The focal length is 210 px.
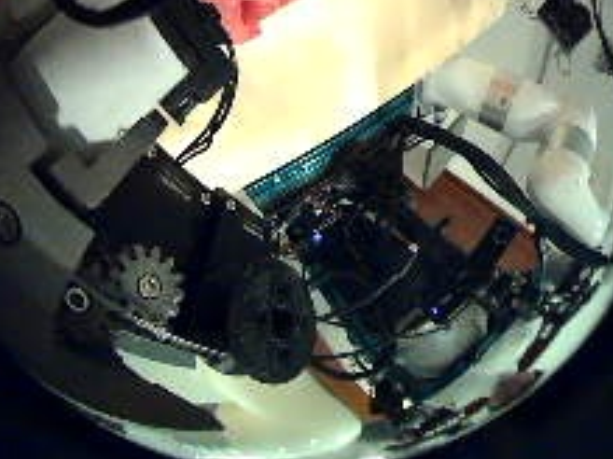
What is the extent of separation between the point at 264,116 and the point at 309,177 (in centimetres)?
18.8

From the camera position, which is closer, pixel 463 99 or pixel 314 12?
pixel 314 12

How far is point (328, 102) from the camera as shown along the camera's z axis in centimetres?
17.4

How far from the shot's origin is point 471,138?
113.6 centimetres

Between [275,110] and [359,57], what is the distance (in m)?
0.096

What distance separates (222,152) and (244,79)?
0.067m

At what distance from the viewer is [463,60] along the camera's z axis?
0.228 meters

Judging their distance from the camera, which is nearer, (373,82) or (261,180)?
(373,82)

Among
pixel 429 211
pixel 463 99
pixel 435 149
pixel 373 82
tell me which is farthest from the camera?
pixel 429 211

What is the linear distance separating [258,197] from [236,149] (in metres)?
0.144

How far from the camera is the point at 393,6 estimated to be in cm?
11.3

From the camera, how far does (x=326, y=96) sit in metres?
0.166

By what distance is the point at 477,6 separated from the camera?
165 millimetres

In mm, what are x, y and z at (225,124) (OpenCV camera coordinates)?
(-64, -74, 144)

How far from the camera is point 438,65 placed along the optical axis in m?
0.220

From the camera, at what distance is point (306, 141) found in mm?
202

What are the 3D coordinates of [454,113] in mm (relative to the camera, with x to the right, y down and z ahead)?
(853, -510, 945)

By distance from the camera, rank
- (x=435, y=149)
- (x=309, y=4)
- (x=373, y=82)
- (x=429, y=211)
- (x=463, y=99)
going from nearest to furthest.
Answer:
(x=309, y=4), (x=373, y=82), (x=463, y=99), (x=435, y=149), (x=429, y=211)

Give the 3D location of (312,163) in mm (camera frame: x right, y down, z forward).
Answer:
(9, -94, 311)

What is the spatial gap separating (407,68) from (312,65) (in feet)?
0.475

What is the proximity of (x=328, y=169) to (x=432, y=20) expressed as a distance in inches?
10.59

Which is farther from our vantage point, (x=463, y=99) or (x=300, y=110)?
(x=463, y=99)

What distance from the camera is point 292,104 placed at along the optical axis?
6.18 inches
